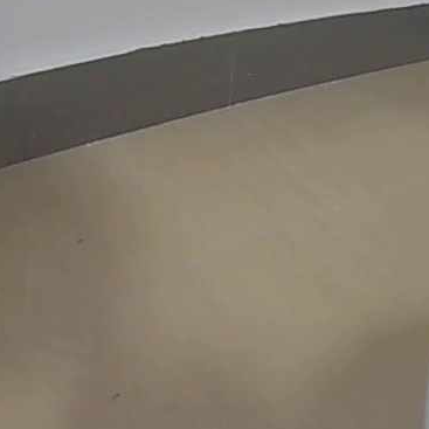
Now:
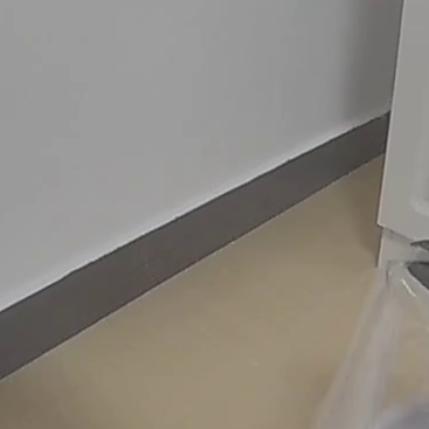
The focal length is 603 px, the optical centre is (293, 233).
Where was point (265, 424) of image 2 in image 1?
[335, 282]
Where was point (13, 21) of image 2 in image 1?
out of view
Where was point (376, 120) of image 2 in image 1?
out of view
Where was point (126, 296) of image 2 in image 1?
[202, 103]
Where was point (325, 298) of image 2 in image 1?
out of view
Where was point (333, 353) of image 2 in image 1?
out of view
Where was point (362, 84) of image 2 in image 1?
out of view
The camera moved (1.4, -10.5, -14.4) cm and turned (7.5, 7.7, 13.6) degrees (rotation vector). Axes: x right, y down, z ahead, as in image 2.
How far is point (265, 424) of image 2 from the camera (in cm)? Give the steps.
Same point in image 1: (335, 282)
Lens distortion: too large to triangulate
Depth ≈ 65.3 cm
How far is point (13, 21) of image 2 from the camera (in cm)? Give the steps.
Same point in image 1: out of view, so can't triangulate
Depth ≈ 52.9 cm
